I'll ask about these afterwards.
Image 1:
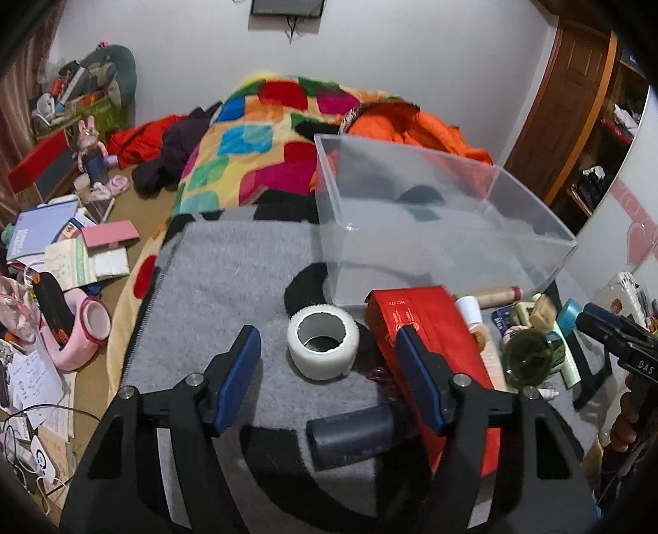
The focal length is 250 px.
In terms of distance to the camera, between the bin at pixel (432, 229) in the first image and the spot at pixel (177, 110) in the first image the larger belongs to the spot at pixel (177, 110) in the first image.
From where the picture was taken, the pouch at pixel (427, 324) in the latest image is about 13.5 centimetres away.
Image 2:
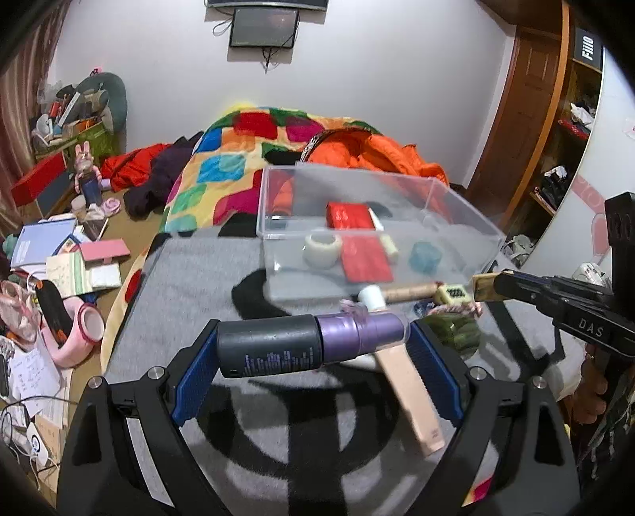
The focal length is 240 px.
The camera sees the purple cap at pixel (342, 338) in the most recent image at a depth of 9.8 centimetres.
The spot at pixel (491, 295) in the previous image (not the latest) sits 18.3 centimetres from the camera.
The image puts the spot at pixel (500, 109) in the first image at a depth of 148.7 centimetres.
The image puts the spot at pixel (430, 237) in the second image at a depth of 19.5 centimetres.
